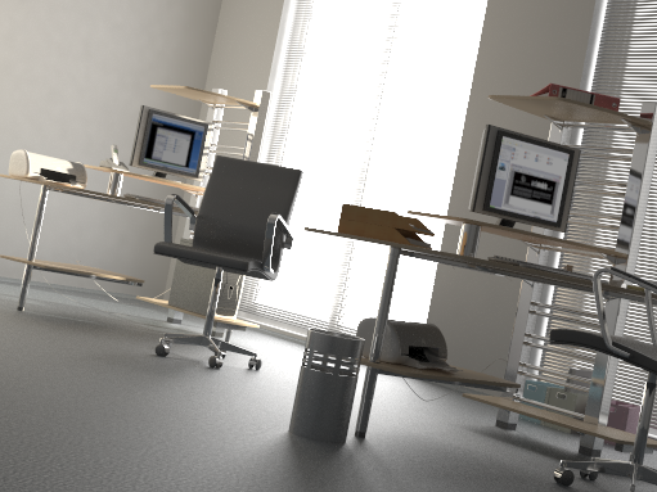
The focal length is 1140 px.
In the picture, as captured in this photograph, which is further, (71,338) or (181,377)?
(71,338)

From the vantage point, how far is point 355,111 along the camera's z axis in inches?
314

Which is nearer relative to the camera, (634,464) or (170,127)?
(634,464)

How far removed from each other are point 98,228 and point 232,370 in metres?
3.38

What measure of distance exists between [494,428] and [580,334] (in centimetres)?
138

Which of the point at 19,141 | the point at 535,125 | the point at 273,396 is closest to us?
the point at 273,396

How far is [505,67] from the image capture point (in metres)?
6.78

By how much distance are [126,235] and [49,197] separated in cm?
73

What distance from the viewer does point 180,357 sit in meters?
5.62

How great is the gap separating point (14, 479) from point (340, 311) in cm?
523

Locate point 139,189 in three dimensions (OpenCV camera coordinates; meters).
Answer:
(-1.46, -0.44, 8.76)

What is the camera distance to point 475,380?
14.4ft

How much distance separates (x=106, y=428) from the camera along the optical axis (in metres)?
3.45

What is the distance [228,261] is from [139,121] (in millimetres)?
1810

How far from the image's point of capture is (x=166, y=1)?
870 centimetres

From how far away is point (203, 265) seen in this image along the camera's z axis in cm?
579

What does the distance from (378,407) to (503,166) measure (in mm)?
1242

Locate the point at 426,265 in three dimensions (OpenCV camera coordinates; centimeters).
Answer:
(60, 12, 711)

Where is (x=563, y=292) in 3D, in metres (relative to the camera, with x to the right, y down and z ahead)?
(1.29, 0.25, 6.34)

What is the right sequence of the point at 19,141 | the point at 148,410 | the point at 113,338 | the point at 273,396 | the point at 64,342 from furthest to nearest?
the point at 19,141
the point at 113,338
the point at 64,342
the point at 273,396
the point at 148,410

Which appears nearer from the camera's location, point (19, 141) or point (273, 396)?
point (273, 396)

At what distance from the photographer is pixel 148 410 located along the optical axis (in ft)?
12.9

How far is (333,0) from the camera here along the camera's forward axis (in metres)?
8.32
